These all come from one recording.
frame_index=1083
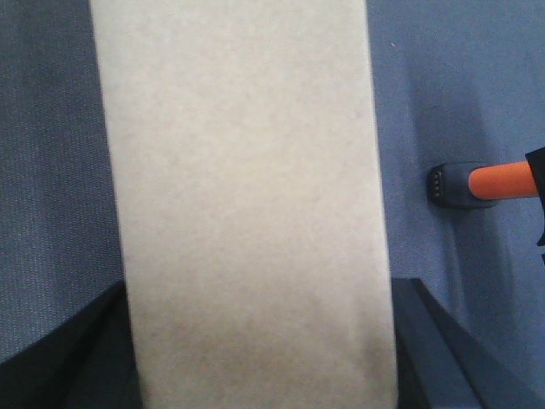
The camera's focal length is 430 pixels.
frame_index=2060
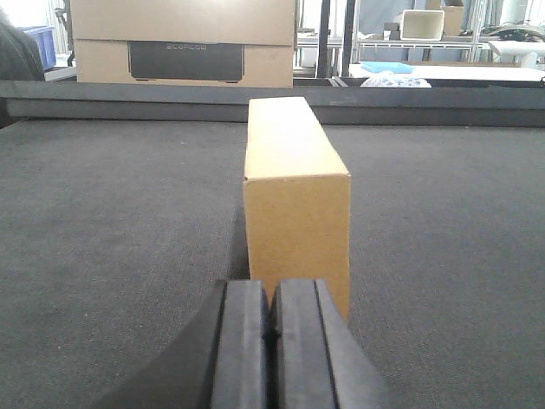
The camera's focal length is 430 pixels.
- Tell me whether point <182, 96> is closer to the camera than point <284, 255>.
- no
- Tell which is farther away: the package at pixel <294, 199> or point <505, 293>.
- point <505, 293>
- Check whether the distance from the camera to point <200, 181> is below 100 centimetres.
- yes
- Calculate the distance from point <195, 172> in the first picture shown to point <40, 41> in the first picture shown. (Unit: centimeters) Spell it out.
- twenty-six centimetres
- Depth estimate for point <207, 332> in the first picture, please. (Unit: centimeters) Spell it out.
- eight centimetres
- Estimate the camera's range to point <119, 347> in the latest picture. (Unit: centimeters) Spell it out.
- thirty-one centimetres
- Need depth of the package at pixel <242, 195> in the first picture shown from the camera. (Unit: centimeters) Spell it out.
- eight centimetres
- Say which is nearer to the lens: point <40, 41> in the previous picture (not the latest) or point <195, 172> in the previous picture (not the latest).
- point <195, 172> in the previous picture (not the latest)
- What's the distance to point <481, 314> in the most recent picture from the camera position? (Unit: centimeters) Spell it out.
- thirty-six centimetres
